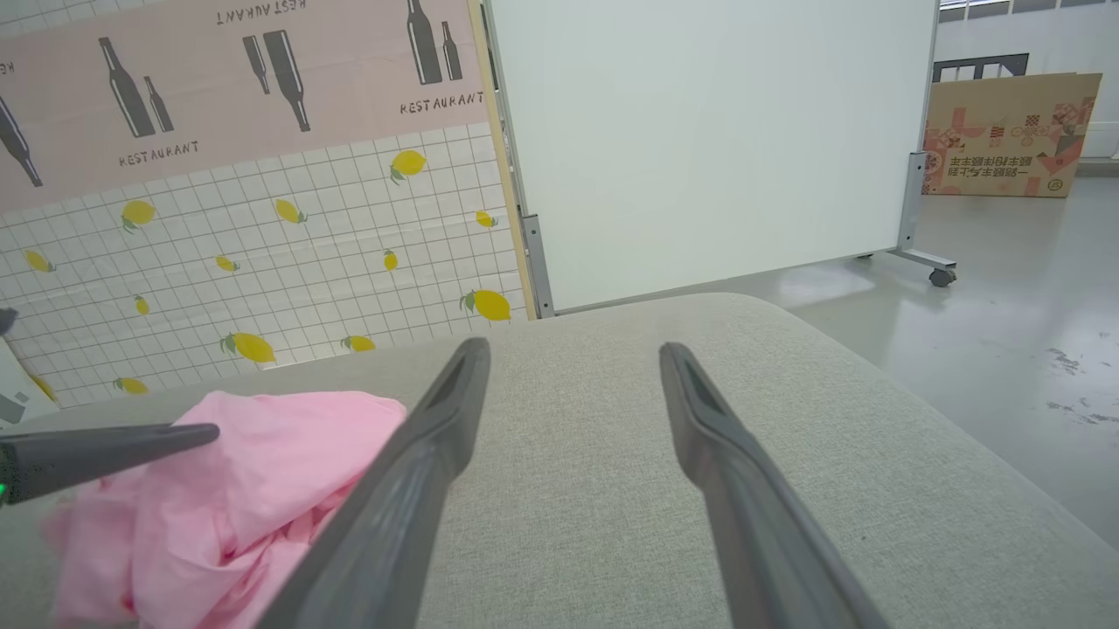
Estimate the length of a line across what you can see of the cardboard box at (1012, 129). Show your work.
Real size ≈ 44.9 cm
Edges: (1011, 196), (1014, 77)
Size in the image = √((1014 - 1011)² + (196 - 77)²) = 119 px
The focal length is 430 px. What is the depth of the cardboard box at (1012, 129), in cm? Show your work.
Distance = focal length · real size / size in the image = 430 · 44.9 / 119 = 162.2 cm
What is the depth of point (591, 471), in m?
0.31
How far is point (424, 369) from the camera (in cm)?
47.0
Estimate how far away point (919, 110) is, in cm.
112.0
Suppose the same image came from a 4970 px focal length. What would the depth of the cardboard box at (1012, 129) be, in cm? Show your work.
Distance = focal length · real size / size in the image = 4970 · 44.9 / 119 = 1875.2 cm
